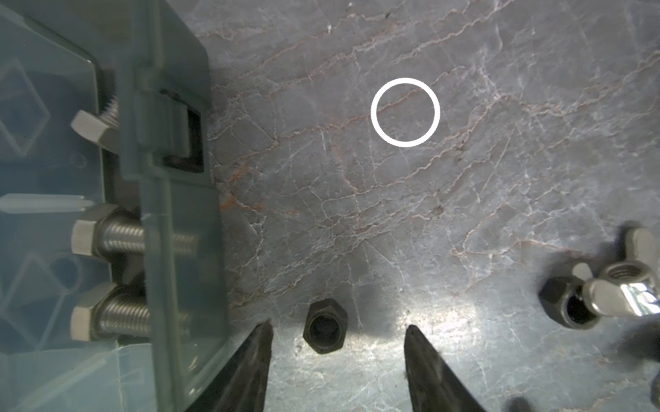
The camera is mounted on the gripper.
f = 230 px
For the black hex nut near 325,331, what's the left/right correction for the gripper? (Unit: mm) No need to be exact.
left 5 mm
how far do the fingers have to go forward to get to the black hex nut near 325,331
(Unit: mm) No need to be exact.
17 mm
